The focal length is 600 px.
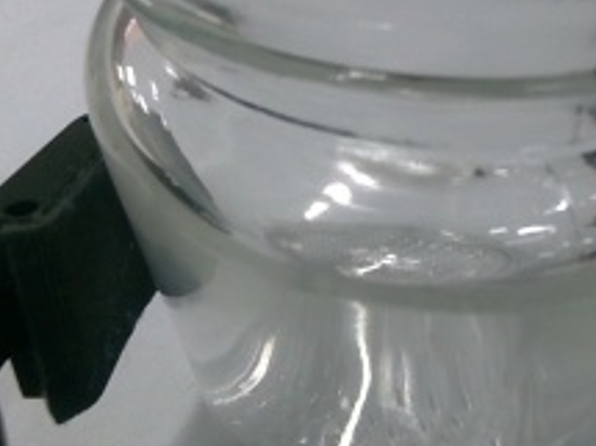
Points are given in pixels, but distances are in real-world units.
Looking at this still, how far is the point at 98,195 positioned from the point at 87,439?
67 millimetres

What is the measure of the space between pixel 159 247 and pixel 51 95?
0.413ft

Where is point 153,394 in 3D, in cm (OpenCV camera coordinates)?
(-3.0, 3.6, 13.3)

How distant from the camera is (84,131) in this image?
9.1cm

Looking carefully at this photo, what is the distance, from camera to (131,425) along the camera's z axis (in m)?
0.129

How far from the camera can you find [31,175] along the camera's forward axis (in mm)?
82

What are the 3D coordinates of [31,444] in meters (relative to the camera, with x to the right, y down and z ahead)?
(-0.053, 0.044, 0.129)

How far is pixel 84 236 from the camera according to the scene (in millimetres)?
81

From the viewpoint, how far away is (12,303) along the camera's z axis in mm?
79

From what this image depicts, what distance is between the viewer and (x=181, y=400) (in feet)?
0.430

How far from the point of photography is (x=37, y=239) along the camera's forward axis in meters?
0.074

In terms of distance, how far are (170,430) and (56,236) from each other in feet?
0.216

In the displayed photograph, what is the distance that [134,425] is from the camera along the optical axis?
12.9cm

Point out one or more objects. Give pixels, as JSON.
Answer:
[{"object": "glass jar", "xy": [442, 203]}]
